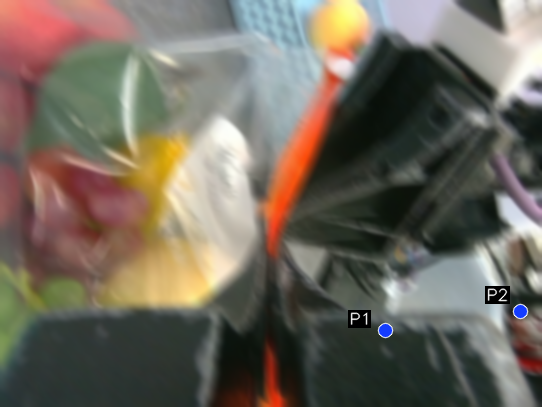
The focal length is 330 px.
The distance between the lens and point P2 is 4.01 m.
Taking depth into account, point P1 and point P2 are 5.15 m apart.
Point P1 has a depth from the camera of 0.03 m.
